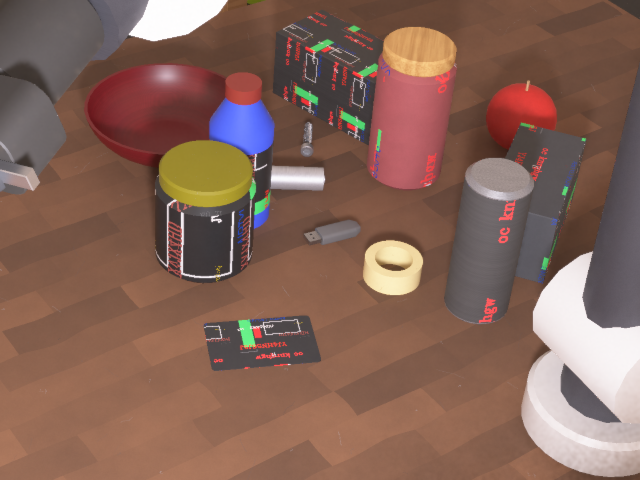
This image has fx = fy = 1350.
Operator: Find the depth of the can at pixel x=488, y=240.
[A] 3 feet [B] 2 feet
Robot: A
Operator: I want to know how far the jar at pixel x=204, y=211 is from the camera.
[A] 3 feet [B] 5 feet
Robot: A
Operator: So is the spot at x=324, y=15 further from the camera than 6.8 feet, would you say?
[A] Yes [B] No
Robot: B
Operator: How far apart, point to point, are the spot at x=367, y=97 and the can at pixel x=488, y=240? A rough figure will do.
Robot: 1 foot
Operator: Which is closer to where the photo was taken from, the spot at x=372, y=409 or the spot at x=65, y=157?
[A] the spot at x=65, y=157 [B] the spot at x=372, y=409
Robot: B
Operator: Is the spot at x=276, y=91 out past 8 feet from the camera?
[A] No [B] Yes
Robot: A
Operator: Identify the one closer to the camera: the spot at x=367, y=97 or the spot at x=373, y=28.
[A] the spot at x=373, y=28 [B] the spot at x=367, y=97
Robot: B
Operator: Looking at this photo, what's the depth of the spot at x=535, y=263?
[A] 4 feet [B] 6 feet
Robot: A
